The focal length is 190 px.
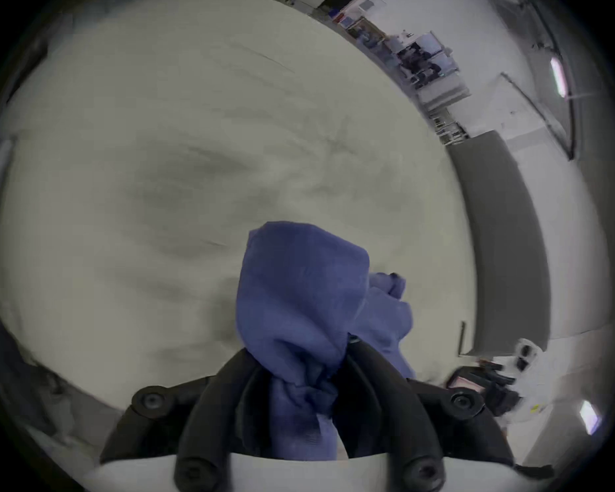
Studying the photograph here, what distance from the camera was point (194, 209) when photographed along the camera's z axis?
0.478 ft

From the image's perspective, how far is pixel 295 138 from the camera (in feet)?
0.73

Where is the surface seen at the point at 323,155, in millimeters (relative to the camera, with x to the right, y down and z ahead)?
(22, -125, 242)

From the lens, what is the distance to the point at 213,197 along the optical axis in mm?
156

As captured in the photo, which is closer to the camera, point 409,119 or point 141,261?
point 141,261

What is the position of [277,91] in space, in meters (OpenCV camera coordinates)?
(-0.045, -0.237, 0.223)

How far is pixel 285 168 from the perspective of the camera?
0.673ft

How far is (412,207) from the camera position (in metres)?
0.36

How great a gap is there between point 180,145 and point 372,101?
1.609 ft

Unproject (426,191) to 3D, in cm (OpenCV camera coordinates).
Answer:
(32.3, -14.7, 43.3)

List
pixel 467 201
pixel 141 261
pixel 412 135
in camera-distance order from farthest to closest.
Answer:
1. pixel 467 201
2. pixel 412 135
3. pixel 141 261

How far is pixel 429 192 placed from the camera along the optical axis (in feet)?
1.46

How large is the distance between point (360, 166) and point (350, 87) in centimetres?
27.9

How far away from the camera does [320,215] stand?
219mm

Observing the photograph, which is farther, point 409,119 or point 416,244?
point 409,119

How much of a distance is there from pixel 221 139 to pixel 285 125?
9.4 cm

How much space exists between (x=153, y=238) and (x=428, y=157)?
0.78m

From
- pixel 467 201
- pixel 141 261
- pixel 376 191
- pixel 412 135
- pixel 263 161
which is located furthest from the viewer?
pixel 467 201

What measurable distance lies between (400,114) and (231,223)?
695mm

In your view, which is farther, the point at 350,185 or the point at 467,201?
the point at 467,201

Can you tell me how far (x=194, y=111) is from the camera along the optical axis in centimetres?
15.3

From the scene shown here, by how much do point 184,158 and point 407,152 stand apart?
0.51 m

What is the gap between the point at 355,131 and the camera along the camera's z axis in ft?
0.99
